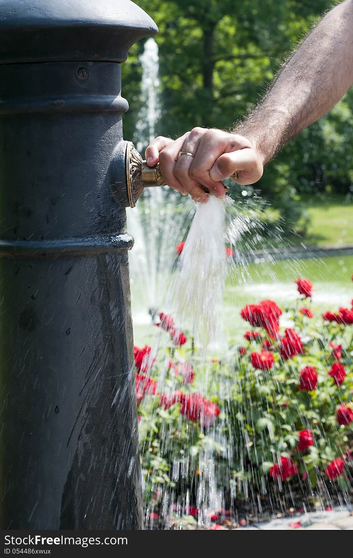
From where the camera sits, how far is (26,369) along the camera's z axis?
4.46ft

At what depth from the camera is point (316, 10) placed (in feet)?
38.4

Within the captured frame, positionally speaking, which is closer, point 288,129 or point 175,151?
point 175,151

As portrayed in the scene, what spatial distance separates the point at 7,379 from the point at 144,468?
1.38 metres

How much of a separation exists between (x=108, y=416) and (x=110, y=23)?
2.60ft

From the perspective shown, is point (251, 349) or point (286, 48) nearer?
point (251, 349)

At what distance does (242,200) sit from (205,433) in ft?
3.29

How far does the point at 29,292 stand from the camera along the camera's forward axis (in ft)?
4.42

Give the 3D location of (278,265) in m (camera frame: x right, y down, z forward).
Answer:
(1.41, -0.18, 9.16)

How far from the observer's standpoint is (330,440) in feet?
9.44

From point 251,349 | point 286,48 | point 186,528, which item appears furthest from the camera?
point 286,48

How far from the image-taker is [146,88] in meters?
12.1

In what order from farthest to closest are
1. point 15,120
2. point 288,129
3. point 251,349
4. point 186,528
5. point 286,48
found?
point 286,48 > point 251,349 > point 186,528 > point 288,129 > point 15,120

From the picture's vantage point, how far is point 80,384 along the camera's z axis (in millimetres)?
1359

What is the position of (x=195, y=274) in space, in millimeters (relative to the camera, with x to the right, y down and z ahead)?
(46, -10, 1622)

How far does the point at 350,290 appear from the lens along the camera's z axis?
7.32 m

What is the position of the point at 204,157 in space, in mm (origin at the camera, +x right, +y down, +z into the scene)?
(55, -239, 1297)

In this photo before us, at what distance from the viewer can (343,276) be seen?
8172 mm

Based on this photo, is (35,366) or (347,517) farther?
(347,517)

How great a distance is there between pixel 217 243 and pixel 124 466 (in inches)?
21.8

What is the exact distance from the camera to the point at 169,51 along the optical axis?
1217cm

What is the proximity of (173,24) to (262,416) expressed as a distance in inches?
422

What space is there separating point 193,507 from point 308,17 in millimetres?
10933
